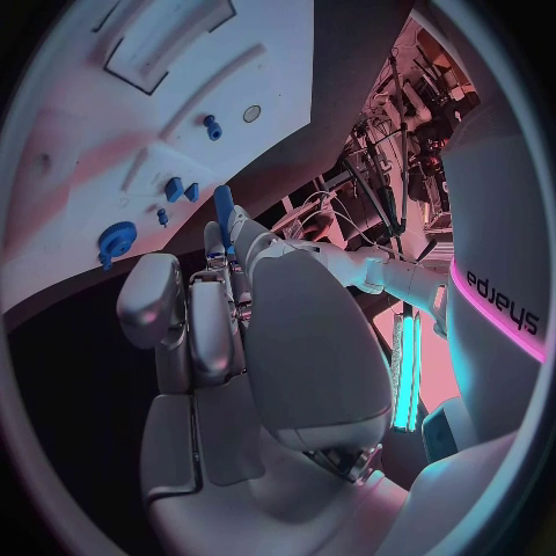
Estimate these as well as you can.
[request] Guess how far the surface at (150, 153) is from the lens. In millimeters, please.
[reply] About 105mm
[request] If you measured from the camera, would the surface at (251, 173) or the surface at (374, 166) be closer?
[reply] The surface at (251, 173)
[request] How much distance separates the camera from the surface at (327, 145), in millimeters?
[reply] About 339mm
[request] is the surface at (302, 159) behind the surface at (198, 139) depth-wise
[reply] Yes
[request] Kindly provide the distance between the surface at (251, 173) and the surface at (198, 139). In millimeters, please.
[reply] About 174mm
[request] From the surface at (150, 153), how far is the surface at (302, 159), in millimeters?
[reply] About 350mm
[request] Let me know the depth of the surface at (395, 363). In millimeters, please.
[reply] About 452mm
